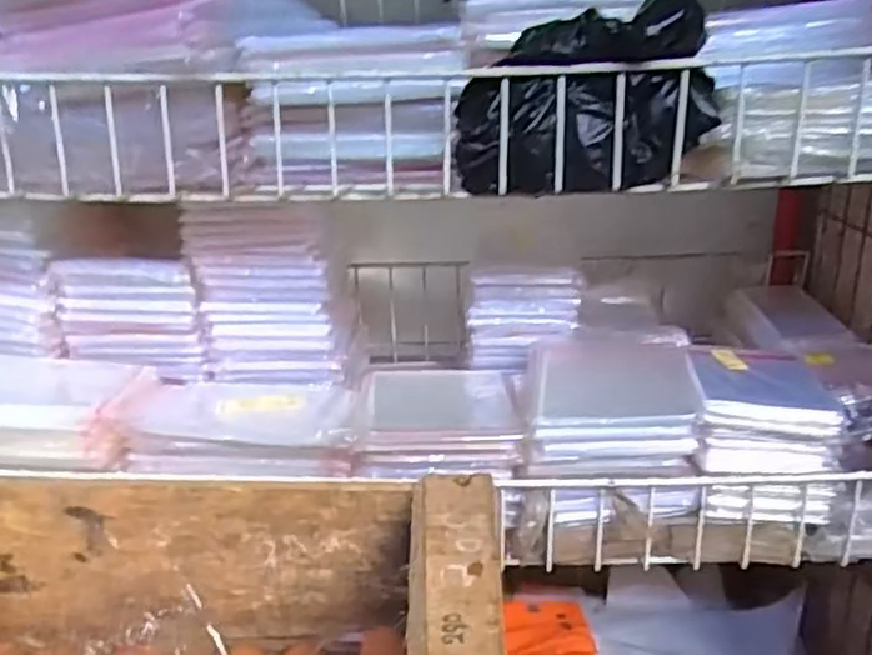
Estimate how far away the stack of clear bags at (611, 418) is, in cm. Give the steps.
Edge pixels: (592, 339), (592, 518)
Physical size ≈ 15.0 cm
Size in pixels = 518 - 339 = 179 px
Focal length ≈ 790 px
Distance = focal length * physical size / size in pixels = 790 * 15.0 / 179 = 66.2 cm
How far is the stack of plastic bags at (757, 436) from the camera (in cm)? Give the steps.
Edge pixels: (766, 352), (766, 521)
Physical size ≈ 13.7 cm
Size in pixels = 521 - 352 = 169 px
Distance = focal length * physical size / size in pixels = 790 * 13.7 / 169 = 64.0 cm
